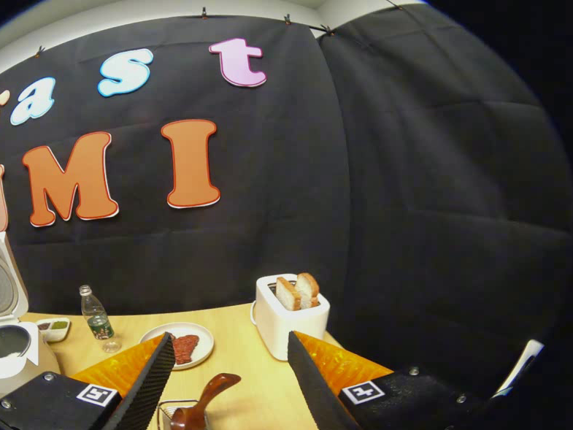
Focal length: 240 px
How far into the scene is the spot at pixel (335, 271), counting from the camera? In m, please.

0.901 m

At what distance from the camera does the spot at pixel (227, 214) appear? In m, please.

0.700 m

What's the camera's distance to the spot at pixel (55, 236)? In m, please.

0.472 m

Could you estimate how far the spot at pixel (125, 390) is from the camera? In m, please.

0.052 m

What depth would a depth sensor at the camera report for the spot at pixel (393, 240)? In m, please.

0.694 m

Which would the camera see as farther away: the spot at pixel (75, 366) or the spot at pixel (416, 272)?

The spot at pixel (416, 272)

